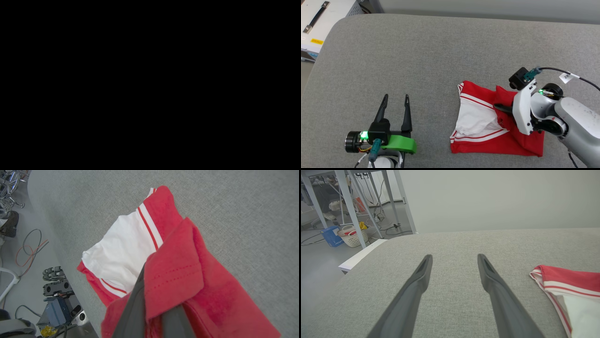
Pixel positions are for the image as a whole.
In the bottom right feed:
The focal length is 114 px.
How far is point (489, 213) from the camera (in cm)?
60.1
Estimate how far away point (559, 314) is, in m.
0.16
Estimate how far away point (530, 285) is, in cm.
20.4
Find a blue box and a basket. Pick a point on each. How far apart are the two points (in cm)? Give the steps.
Blue box: at (331, 237), depth ≈ 124.3 cm
Basket: at (351, 239), depth ≈ 117.5 cm
Difference in the image plane ≈ 31.5 cm
Depth difference = 124.3 − 117.5 = 6.8 cm
Distance = √(difference in the image plane² + depth difference²) = √(31.5² + 6.8²) = 32.2 cm
